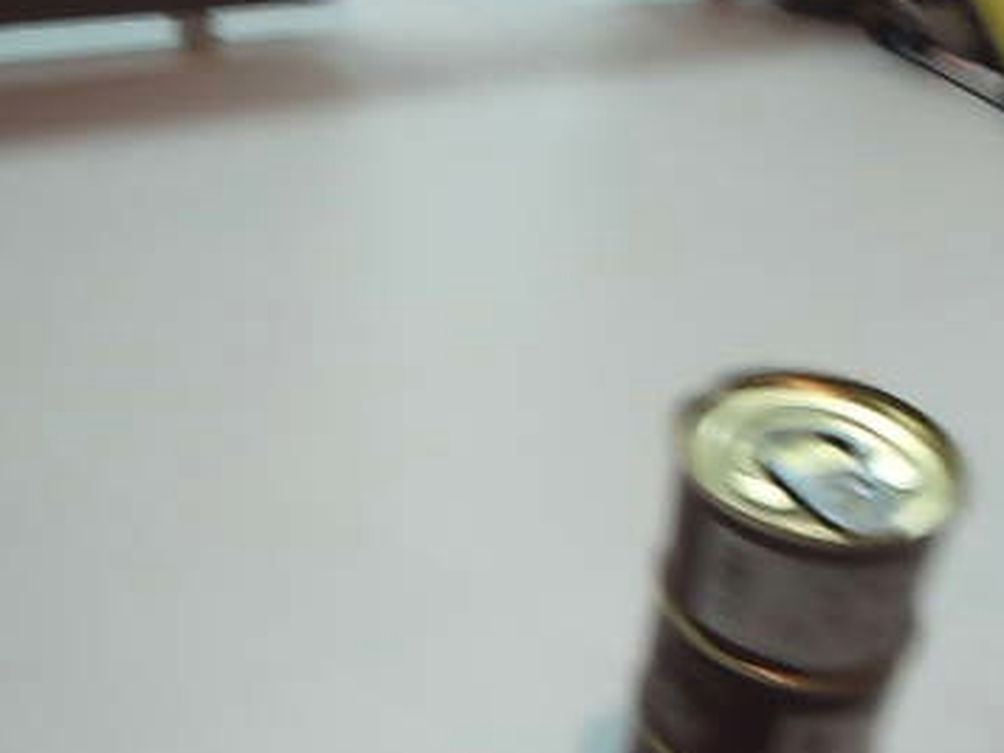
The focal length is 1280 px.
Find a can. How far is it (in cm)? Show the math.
Pixel: (822, 486)
Endpoints: (802, 669), (826, 377)
Apparent size = sqrt((826 - 802)^2 + (669 - 377)^2) = 293 px
True size: about 6.0 cm
Distance from the camera = focal length * true size / apparent size = 1280 * 6.0 / 293 = 26.2 cm
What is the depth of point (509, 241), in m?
0.561
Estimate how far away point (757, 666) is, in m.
0.248
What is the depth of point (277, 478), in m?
0.403
